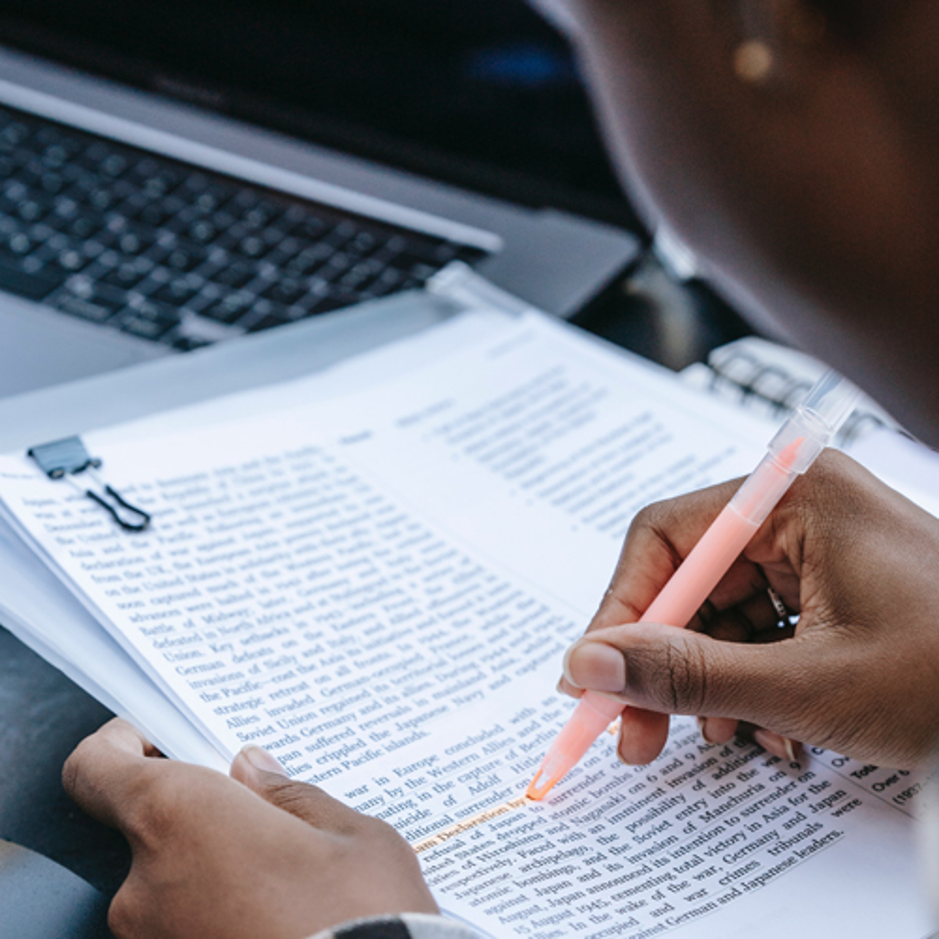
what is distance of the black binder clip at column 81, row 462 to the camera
Estimated at 43.6 centimeters.
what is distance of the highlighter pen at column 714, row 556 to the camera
Estimated at 39.7 centimeters.
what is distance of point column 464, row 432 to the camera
Estimated at 50.0 centimeters.
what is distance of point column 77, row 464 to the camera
Estimated at 43.4 centimeters.
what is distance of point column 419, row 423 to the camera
Estimated at 49.9 centimeters.
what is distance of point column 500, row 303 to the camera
Estimated at 56.3 centimeters.
